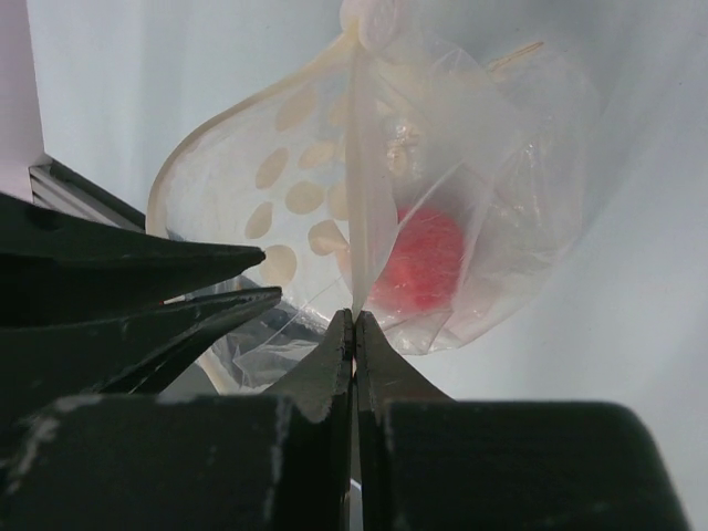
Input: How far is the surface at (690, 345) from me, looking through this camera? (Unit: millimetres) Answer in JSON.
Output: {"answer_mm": 275}
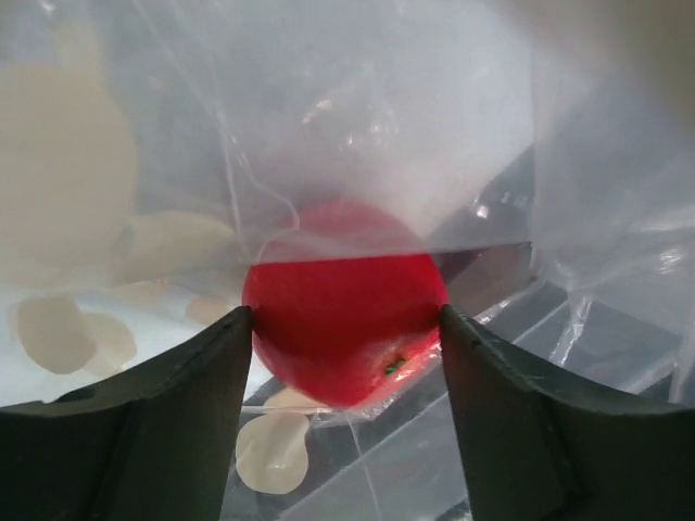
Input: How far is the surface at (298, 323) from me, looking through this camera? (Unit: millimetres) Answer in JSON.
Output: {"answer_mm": 139}
